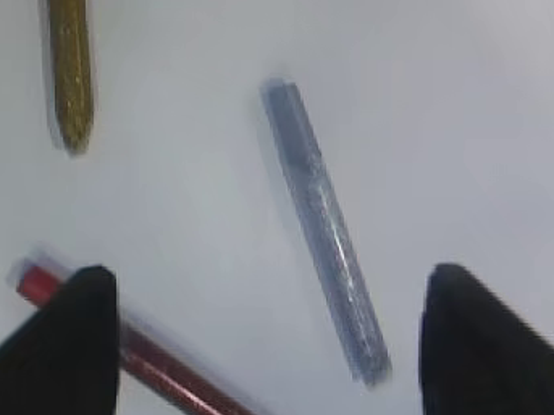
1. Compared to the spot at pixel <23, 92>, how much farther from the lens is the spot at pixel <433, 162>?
5.5 centimeters
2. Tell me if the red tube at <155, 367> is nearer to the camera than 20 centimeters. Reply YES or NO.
NO
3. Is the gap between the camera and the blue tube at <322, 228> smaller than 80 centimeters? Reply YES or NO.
YES
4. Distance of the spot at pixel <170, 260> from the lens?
32.4 centimeters
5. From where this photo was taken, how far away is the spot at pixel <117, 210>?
31.5 centimeters
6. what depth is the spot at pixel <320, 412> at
34.9 centimeters
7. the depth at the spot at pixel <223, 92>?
32.3 centimeters
